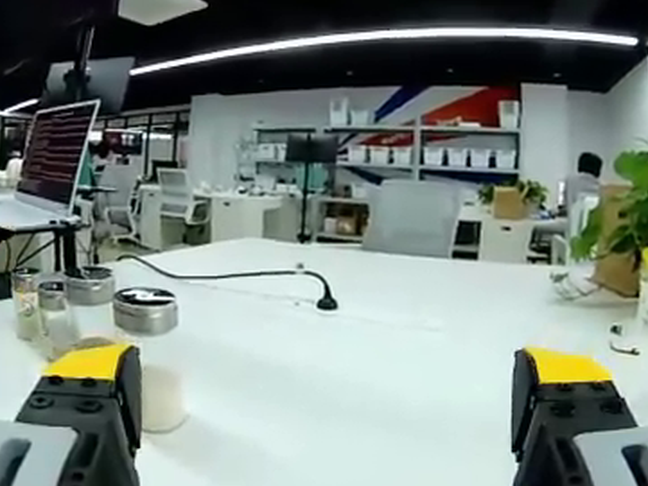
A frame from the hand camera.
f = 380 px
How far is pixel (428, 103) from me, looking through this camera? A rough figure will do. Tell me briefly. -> Pixel (428, 103) sits about 4.9 meters away.
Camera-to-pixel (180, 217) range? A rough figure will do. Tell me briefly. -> It's roughly 3.9 meters from the lens.
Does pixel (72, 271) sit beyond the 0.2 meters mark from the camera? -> yes
